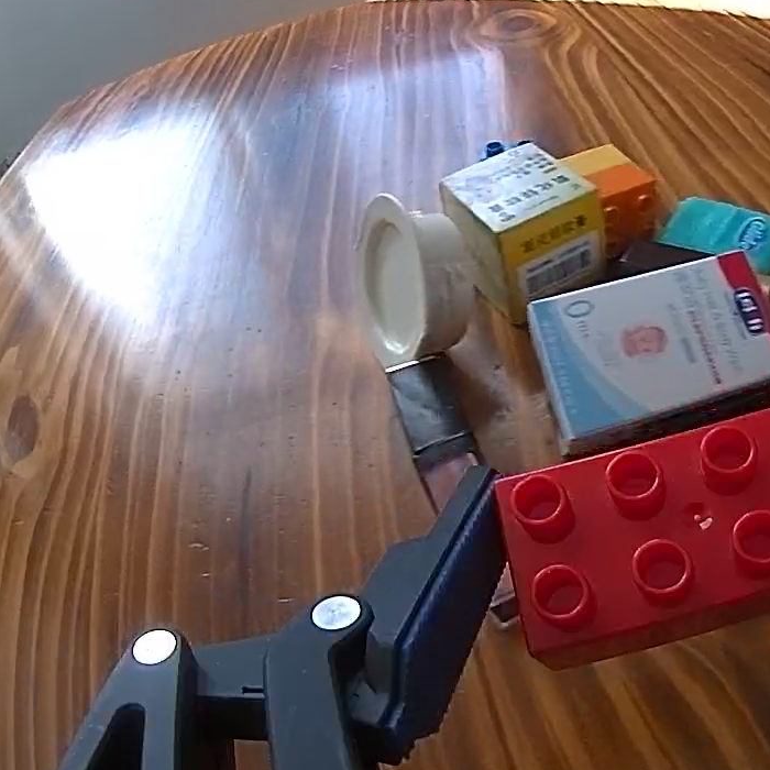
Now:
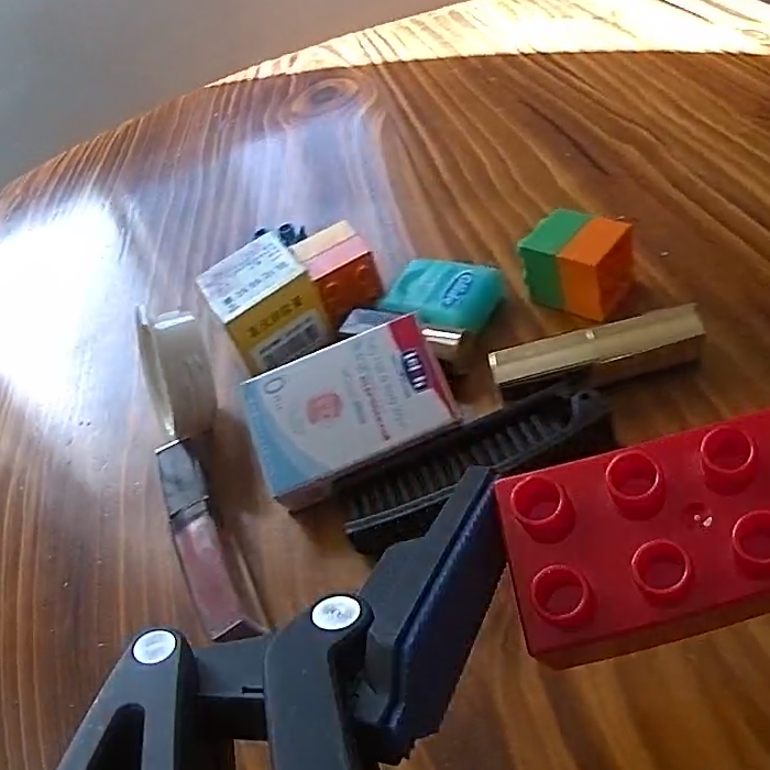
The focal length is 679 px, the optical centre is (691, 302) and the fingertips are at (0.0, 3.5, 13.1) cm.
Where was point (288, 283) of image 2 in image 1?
[575, 198]
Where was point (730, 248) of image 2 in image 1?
out of view
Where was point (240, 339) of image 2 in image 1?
[509, 253]
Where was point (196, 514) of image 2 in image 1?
[456, 451]
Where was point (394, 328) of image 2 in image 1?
[723, 263]
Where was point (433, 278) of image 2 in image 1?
[722, 220]
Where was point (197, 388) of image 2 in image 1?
[453, 301]
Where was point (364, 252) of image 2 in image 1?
[647, 180]
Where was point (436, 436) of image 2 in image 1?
[767, 385]
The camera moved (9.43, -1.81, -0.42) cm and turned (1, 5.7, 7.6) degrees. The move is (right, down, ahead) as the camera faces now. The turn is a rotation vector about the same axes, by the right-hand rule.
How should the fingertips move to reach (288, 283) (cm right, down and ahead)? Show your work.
In image 1: (575, 198)
Lens distortion: too large to triangulate
Estimated depth ≈ 24.3 cm
Right of the camera ≈ -16.5 cm
Down from the camera ≈ -0.8 cm
Offset = (right, down, depth) - fingertips = (-16.5, -0.8, 24.3) - (0.0, 3.5, 13.1) = (-16.5, -4.3, 11.2) cm
If I closed now, would that point be between the fingertips? no
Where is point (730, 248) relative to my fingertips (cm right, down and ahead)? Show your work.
In image 1: out of view, so can't triangulate
Estimated depth ≈ 32.8 cm
Right of the camera = (x - centre x) · depth / focal length = (730 - 691) · 32.8 / 679 = 1.9 cm
Down from the camera = (y - centre y) · depth / focal length = (248 - 302) · 32.8 / 679 = -2.6 cm
Offset = (right, down, depth) - fingertips = (1.9, -2.6, 32.8) - (0.0, 3.5, 13.1) = (1.9, -6.1, 19.7) cm
If I closed now, would that point be between the fingertips? no
